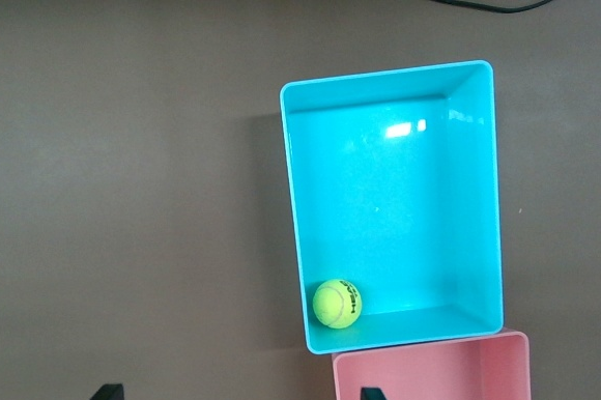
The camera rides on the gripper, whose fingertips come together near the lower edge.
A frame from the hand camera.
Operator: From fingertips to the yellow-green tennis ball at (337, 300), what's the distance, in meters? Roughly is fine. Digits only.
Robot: 0.37
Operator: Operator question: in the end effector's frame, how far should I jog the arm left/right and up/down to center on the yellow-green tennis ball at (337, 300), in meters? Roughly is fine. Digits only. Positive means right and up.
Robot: [0.10, -0.05]
